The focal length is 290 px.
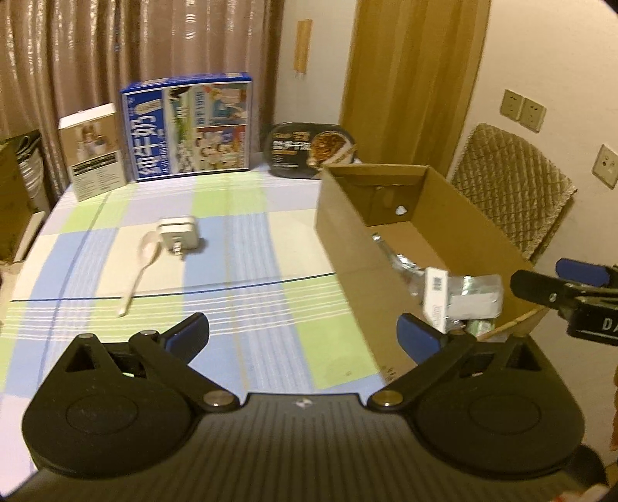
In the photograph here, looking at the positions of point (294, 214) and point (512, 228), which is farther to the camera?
point (512, 228)

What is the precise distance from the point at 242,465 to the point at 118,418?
0.03 m

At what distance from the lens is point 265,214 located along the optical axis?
536mm

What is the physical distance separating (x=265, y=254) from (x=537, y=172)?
75.3 centimetres

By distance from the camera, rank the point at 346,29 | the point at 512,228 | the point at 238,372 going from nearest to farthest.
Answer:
1. the point at 238,372
2. the point at 346,29
3. the point at 512,228

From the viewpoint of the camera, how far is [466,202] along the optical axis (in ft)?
1.33

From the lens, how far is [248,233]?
0.49 m

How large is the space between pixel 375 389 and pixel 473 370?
0.25m

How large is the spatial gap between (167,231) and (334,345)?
0.28 metres

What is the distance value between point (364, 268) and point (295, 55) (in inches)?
38.85

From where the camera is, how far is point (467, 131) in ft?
2.83

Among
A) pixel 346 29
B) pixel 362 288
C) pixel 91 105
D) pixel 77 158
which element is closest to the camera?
pixel 362 288

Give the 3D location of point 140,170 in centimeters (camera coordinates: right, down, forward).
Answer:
(-36.8, -17.1, 56.3)

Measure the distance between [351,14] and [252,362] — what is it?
81.2 centimetres

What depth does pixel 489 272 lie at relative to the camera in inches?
14.50

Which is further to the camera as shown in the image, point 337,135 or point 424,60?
point 424,60

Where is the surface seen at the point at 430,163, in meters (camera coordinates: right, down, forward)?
(0.464, -0.302, 0.952)

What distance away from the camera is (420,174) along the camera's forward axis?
482 millimetres

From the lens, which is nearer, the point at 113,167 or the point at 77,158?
the point at 77,158

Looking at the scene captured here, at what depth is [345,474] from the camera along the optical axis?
3.9 cm

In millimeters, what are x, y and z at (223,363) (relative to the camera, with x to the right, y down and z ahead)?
(-94, 136, 306)

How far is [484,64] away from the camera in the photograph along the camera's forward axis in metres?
0.70

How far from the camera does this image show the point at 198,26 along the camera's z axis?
102.2cm
